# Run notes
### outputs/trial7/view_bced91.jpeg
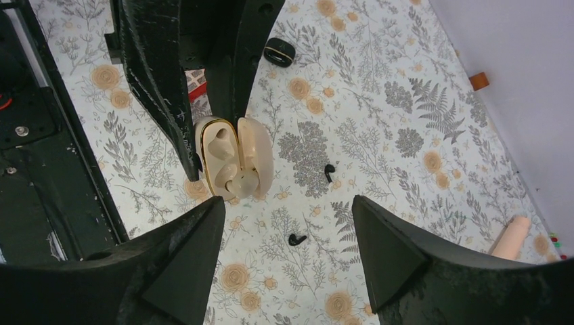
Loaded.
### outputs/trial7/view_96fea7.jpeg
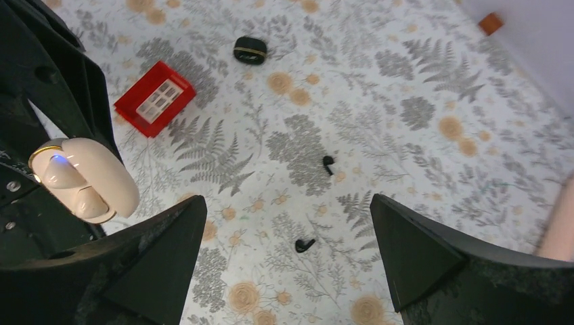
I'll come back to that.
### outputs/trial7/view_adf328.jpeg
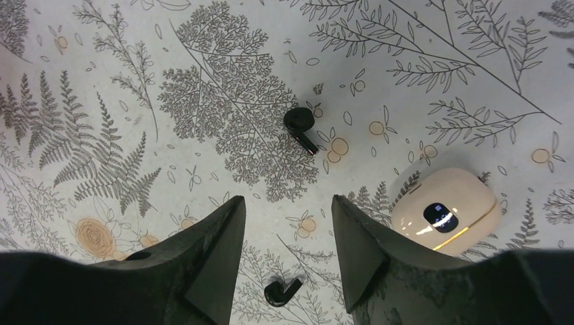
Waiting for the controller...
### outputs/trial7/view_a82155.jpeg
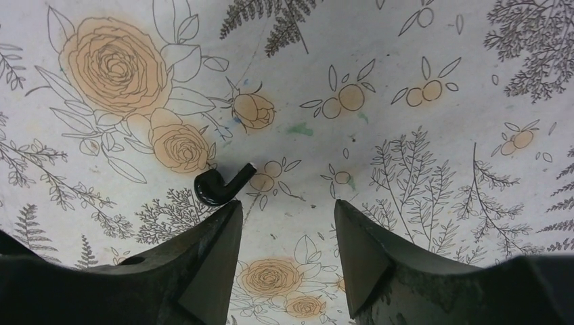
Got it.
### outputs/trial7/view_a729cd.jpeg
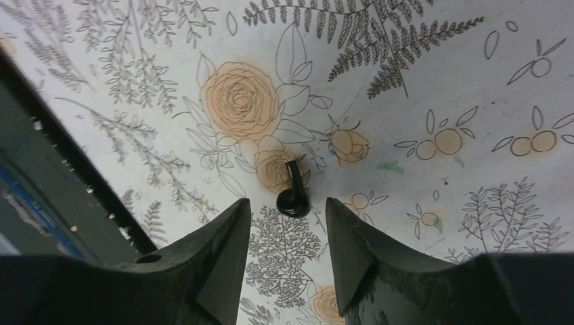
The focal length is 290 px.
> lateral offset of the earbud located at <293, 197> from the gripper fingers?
Right 0.3 cm.
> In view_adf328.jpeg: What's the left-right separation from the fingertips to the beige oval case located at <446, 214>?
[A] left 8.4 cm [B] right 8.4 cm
[B] right 8.4 cm
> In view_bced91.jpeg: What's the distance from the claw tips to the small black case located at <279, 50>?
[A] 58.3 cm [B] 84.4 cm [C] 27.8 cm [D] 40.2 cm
[D] 40.2 cm
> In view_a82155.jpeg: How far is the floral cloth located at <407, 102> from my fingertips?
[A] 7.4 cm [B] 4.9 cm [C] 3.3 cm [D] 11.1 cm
[A] 7.4 cm
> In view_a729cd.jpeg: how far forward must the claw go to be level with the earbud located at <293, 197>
0.5 cm.
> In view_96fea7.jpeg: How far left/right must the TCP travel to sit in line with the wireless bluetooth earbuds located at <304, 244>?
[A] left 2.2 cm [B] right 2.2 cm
[B] right 2.2 cm
